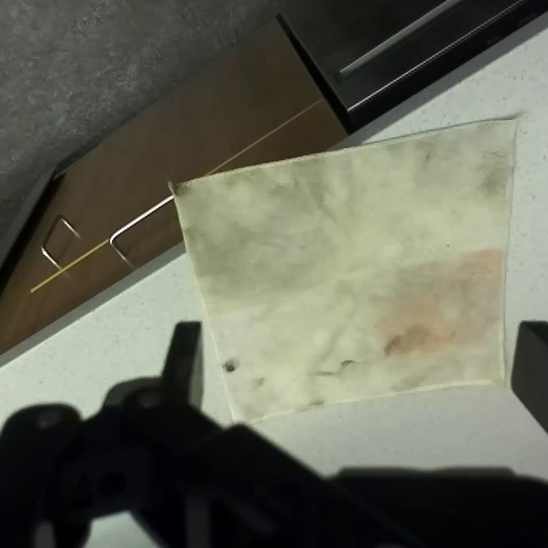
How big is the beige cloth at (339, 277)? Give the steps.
Real span: about 28.9 cm
Opposite edges: (203, 300), (505, 250)
Span in pixels = sqrt((505 - 203)^2 + (300 - 250)^2) = 306 px
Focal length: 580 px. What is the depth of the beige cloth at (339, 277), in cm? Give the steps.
Depth = focal length * real span / span in pixels = 580 * 28.9 / 306 = 54.8 cm
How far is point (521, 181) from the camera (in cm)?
50.5
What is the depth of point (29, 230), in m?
1.047
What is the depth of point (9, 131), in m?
1.375
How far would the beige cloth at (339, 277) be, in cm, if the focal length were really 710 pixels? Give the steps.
Depth = focal length * real span / span in pixels = 710 * 28.9 / 306 = 67.1 cm
